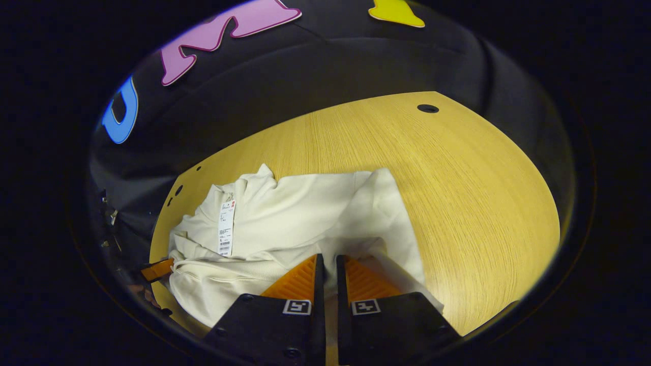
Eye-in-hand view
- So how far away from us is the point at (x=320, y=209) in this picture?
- By my estimate, the point at (x=320, y=209) is 0.207 metres from the camera.
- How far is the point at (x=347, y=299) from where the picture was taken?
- In this image, the depth of the point at (x=347, y=299) is roughly 0.072 metres.
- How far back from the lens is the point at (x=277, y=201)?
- From the lens, the point at (x=277, y=201) is about 0.233 metres away.
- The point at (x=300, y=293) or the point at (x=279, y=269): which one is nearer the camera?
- For the point at (x=300, y=293) versus the point at (x=279, y=269), closer to the camera is the point at (x=300, y=293).
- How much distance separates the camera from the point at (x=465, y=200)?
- The depth of the point at (x=465, y=200) is 0.154 metres.
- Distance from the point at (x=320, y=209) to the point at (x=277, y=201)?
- The distance from the point at (x=277, y=201) to the point at (x=320, y=209) is 0.069 metres.
